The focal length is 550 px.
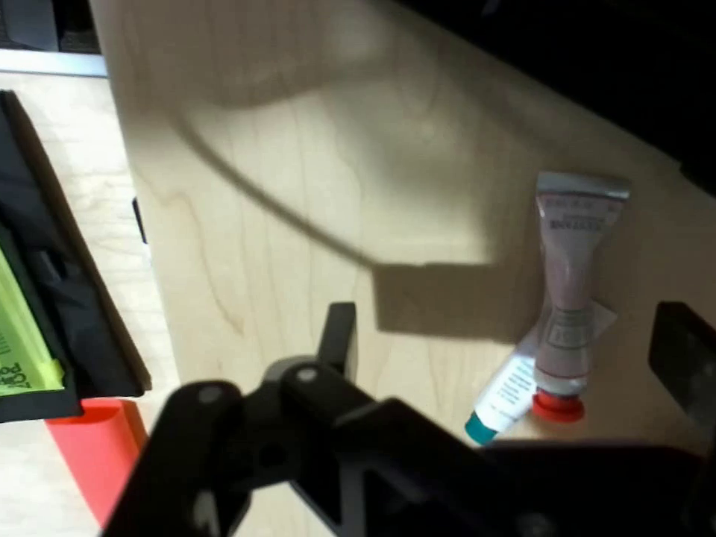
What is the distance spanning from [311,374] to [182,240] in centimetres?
9.4

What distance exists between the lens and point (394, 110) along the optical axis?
16.2 cm

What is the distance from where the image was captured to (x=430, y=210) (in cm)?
17.6

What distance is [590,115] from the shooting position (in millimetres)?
156

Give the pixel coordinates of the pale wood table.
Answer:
(260, 298)

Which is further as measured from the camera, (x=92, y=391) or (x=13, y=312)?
(x=92, y=391)

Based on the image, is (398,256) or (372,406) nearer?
(372,406)

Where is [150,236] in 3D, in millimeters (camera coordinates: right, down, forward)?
(-70, -11, 192)

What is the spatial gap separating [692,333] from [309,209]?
0.117 metres

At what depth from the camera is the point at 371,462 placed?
3.49 inches

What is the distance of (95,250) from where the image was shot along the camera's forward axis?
0.943ft

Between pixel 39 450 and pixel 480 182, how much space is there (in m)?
0.334

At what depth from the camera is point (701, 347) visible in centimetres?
12.8

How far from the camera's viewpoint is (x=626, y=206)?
6.59 inches

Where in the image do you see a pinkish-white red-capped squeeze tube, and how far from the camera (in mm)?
(568,294), 165 mm

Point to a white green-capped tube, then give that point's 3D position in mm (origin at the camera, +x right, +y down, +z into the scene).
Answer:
[513, 387], at (56, 43, 192)

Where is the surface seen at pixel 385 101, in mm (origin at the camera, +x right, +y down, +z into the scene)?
(8, -49, 161)

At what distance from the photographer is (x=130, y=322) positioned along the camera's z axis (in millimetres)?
306

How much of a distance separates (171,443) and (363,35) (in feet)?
0.380

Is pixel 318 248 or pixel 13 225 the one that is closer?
pixel 318 248
